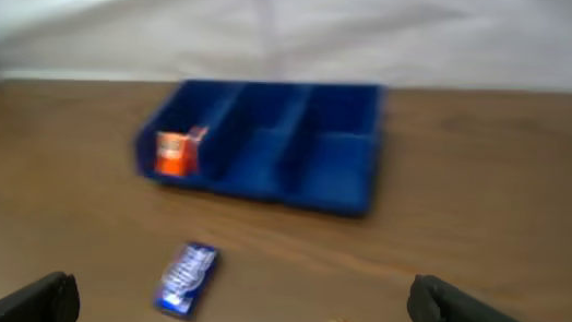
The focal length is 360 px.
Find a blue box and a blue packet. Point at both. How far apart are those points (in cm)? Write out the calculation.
Blue box: at (288, 147), depth ≈ 42.4 cm
Blue packet: at (187, 276), depth ≈ 36.1 cm
Difference in the image plane ≈ 17.3 cm
Depth difference = 42.4 - 36.1 = 6.3 cm
Total distance = sqrt(difference in the image plane^2 + depth difference^2) = sqrt(17.3^2 + 6.3^2) = 18.4 cm
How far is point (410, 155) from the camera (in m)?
0.46
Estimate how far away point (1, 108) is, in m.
0.81
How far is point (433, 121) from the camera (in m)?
0.49
